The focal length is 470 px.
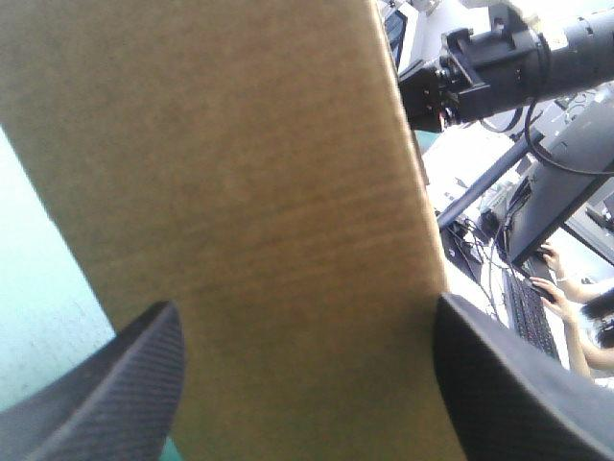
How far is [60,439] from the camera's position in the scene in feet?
0.208

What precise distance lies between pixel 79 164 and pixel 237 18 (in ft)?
0.169

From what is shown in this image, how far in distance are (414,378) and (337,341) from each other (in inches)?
0.90

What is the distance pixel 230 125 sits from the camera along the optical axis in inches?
4.26

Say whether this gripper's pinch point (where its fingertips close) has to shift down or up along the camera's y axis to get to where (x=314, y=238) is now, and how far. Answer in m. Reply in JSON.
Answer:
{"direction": "up", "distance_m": 0.024}

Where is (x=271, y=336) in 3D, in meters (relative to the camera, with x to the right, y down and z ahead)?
(-0.008, 0.034, 0.125)

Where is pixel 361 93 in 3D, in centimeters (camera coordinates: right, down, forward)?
(1.3, -2.5, 10.4)

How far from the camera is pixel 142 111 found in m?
0.109

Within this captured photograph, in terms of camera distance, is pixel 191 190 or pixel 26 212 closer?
pixel 191 190

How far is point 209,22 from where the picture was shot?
0.101 m

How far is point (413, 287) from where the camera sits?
0.384 feet

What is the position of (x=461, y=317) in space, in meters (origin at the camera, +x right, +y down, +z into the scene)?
(0.034, 0.024, 0.101)

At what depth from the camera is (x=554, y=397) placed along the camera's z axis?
0.073 meters

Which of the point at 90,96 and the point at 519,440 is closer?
the point at 519,440

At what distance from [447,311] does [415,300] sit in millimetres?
11

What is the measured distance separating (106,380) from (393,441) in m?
0.086

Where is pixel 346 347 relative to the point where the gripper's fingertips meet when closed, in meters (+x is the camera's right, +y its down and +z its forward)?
(0.010, 0.005, 0.004)

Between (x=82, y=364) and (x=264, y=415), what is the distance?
0.207ft

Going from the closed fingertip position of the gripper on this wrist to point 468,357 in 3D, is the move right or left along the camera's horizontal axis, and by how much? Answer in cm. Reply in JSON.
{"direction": "right", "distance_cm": 3.2}

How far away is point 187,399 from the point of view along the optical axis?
0.134 m

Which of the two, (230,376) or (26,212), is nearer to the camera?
(230,376)

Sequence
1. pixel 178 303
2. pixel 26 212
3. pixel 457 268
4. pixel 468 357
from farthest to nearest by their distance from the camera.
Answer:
pixel 457 268, pixel 26 212, pixel 178 303, pixel 468 357

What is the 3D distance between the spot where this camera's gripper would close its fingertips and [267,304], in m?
0.013

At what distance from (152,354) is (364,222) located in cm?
5.5

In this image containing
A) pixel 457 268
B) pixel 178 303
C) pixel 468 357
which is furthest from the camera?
pixel 457 268

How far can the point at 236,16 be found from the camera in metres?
0.101

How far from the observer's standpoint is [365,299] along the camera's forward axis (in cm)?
11.9
